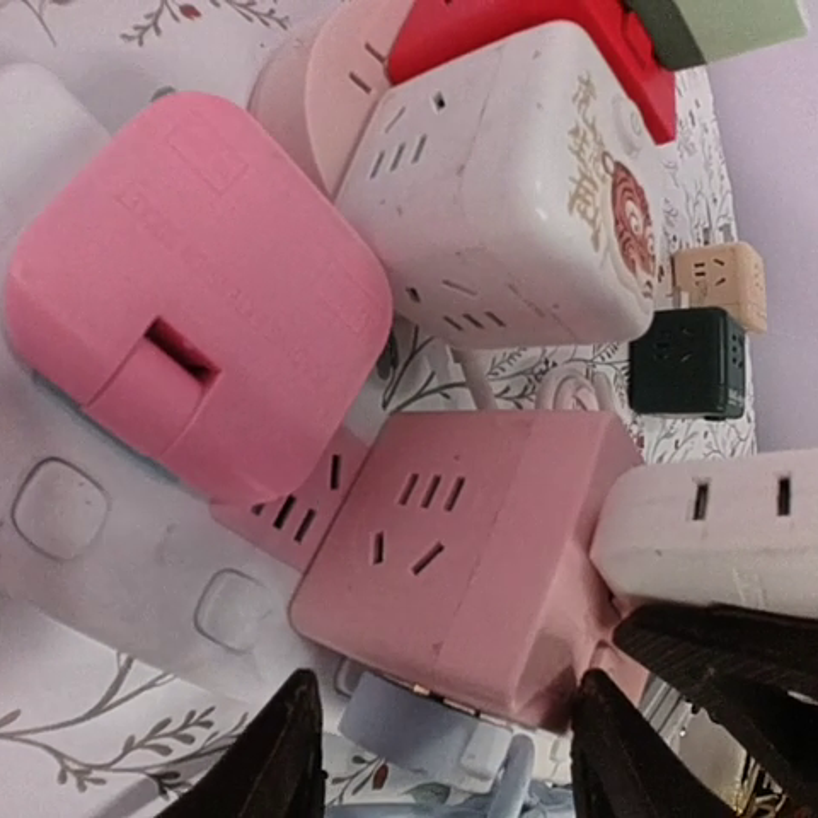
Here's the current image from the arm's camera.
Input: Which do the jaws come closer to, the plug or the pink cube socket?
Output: pink cube socket
